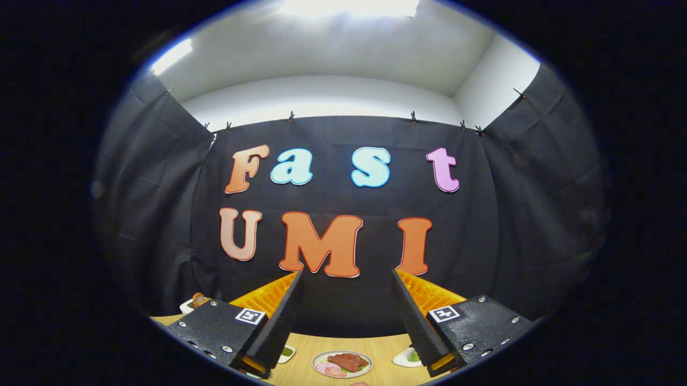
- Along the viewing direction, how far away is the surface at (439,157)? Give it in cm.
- 80.8 cm
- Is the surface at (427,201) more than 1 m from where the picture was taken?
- Nope
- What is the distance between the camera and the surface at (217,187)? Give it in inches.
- 35.0 in
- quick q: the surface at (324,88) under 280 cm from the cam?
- Yep
